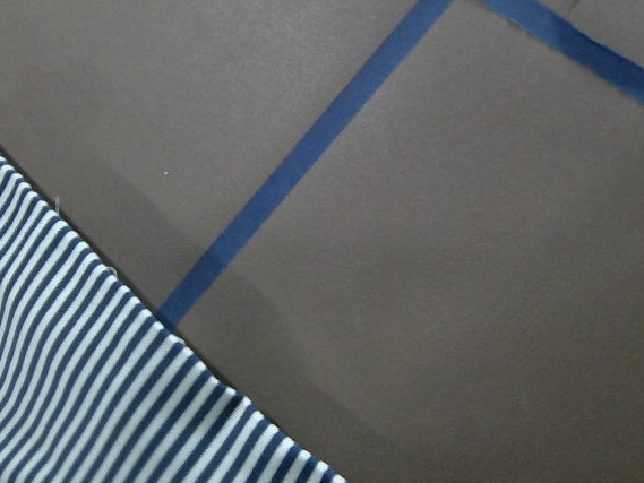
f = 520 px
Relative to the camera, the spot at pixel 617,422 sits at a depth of 5.7 inches.
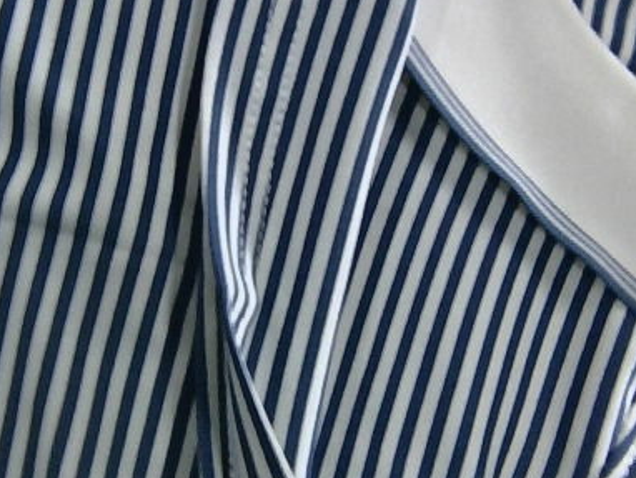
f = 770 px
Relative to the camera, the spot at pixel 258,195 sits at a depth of 6.9 inches.
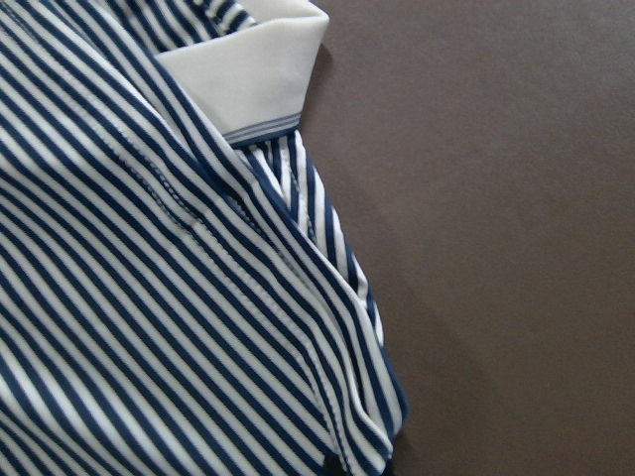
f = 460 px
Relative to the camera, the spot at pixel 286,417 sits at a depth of 6.1 inches.
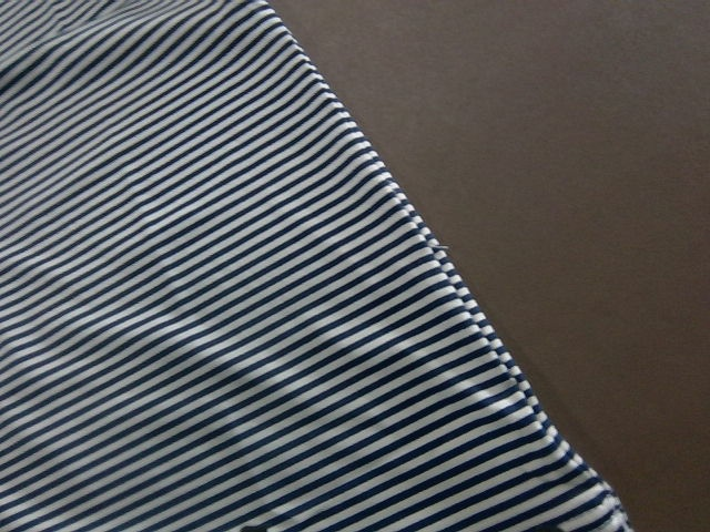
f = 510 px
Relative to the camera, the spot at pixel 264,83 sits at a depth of 10.5 inches.
